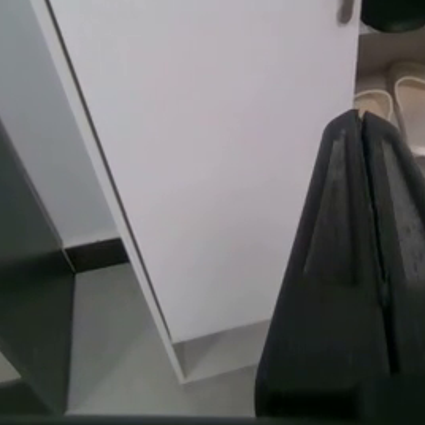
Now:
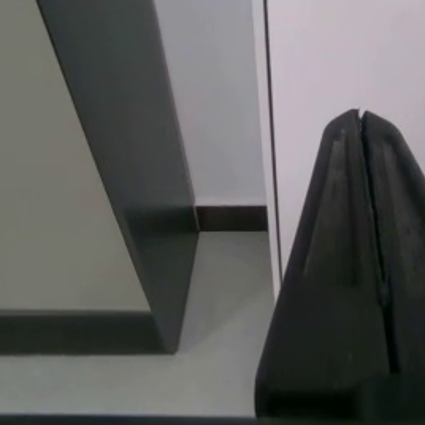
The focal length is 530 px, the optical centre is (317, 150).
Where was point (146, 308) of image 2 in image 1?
[15, 376]
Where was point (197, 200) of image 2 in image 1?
[64, 242]
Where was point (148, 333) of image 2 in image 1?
[26, 399]
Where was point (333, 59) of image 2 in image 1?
[148, 77]
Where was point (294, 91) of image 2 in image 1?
[114, 117]
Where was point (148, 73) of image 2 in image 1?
out of view
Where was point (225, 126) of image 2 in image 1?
[78, 158]
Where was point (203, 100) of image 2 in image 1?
[45, 135]
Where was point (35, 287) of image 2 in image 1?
out of view
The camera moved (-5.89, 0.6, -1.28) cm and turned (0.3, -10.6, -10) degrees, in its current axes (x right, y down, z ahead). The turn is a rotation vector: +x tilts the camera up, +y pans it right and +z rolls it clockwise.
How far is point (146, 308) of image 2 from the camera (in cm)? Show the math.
Same point in image 1: (15, 376)
Lens distortion: small
Corrected for the turn = (15, 376) rotated by (-0.3, 10.6, 10) degrees = (102, 316)
Disparity in x = 102 - 146 = -44 px
Pixels from centre = 102 - 317 = -215 px
Depth = (focal length × move right - pixels from centre × move ahead) / disparity = (530 × (-5.89) - (-215) × (-1.28)) / (-44) = (-3121.7 - 275.2) / (-44) = -3396.9 / (-44) = 77.2 cm
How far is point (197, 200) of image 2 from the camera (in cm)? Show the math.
Same point in image 1: (64, 242)
Lens distortion: small
Corrected for the turn = (64, 242) rotated by (-0.3, 10.6, 10) degrees = (164, 204)
Disparity in x = 164 - 197 = -33 px
Pixels from centre = 164 - 317 = -153 px
Depth = (focal length × move right - pixels from centre × move ahead) / disparity = (530 × (-5.89) - (-153) × (-1.28)) / (-33) = (-3121.7 - 195.84) / (-33) = -3317.54 / (-33) = 100.5 cm
